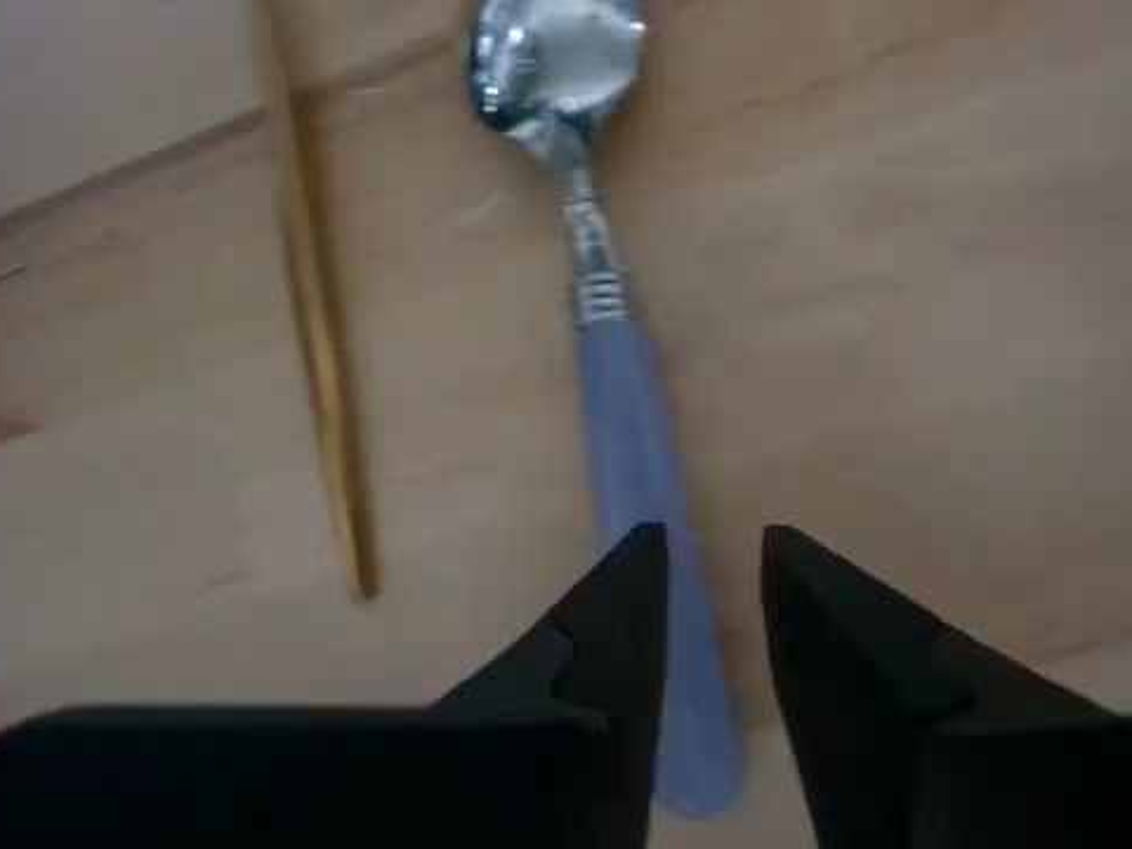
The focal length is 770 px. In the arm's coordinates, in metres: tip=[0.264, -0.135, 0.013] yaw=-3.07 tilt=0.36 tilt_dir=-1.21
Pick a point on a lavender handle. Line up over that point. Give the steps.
Lavender handle: pixel (635, 470)
Spot straight below the gripper: (727, 538)
Offset right in the picture ≈ -0.015 m
Offset up in the picture ≈ 0.013 m
Picture right, in the arm's axes = (cos(yaw), sin(yaw)) = (cos(-3.07), sin(-3.07)) = (-0.997, -0.072)
Picture up, in the arm's axes = (-sin(yaw), cos(yaw)) = (0.072, -0.997)
Move = offset right * picture right + offset up * picture up = -0.015 * (-0.997, -0.072) + 0.013 * (0.072, -0.997) = (0.016, -0.012) m
Target = tip + move = (0.264, -0.135) + (0.016, -0.012) = (0.280, -0.147) m
Distance to move = sqrt(0.016^2 + (-0.012)^2) = 0.02000 m
Lined up before the move (within 0.02 m)? 0.02000 >= 0.02, so no
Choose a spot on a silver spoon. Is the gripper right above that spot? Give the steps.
Silver spoon: pixel (557, 48)
Spot straight below the gripper: (727, 538)
Offset right in the picture ≈ -0.029 m
Offset up in the picture ≈ 0.087 m
Picture right, in the arm's axes = (cos(yaw), sin(yaw)) = (cos(-3.07), sin(-3.07)) = (-0.997, -0.072)
Picture up, in the arm's axes = (-sin(yaw), cos(yaw)) = (0.072, -0.997)
Move = offset right * picture right + offset up * picture up = -0.029 * (-0.997, -0.072) + 0.087 * (0.072, -0.997) = (0.035, -0.085) m
Target = tip + move = (0.264, -0.135) + (0.035, -0.085) = (0.299, -0.220) m
Distance to move = sqrt(0.035^2 + (-0.085)^2) = 0.092 m
Lined up (within 0.02 m)? 0.092 >= 0.02, so no
